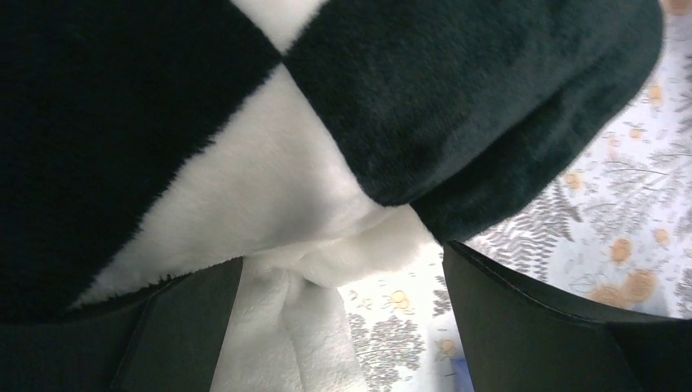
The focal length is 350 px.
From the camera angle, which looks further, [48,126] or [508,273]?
[508,273]

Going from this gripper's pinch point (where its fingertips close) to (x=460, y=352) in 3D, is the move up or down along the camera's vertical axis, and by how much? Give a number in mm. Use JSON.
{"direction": "down", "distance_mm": 107}

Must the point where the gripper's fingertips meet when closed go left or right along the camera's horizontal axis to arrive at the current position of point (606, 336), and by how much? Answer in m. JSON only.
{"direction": "right", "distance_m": 0.044}

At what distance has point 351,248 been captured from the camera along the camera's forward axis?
0.158 metres

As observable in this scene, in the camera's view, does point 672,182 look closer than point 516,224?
No

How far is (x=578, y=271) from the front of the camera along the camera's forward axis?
306mm

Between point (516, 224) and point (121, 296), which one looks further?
point (516, 224)

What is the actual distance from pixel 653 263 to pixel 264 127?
0.388 metres

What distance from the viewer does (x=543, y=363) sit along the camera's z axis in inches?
2.92

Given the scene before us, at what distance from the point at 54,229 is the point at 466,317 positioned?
121mm

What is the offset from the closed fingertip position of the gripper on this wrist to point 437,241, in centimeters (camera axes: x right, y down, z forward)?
(4.1, -0.1, 0.3)

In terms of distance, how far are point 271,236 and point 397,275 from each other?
185 mm

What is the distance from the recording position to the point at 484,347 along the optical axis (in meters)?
0.106

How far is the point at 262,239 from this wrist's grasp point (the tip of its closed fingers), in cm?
4.9

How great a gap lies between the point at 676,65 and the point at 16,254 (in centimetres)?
46.7

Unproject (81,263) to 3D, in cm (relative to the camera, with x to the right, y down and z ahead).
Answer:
(-6.5, 1.5, 8.4)

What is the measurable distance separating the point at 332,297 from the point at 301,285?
1.9 cm

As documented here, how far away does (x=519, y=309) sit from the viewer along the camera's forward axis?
0.278ft

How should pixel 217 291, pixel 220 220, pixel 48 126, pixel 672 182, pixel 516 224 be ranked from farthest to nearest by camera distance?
pixel 672 182 → pixel 516 224 → pixel 217 291 → pixel 220 220 → pixel 48 126

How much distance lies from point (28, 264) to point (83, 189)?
0.82 inches

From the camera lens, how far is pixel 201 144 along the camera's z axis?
8.7 centimetres

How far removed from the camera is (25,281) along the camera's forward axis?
8.0 centimetres

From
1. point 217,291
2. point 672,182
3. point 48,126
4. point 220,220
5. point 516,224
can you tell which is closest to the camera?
point 48,126

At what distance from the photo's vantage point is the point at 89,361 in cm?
6.1

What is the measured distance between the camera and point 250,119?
89 mm

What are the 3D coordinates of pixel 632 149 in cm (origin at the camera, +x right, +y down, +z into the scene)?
(25.7, -4.5, 31.3)

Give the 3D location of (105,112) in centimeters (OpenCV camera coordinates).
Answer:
(-5.5, -2.0, 7.9)
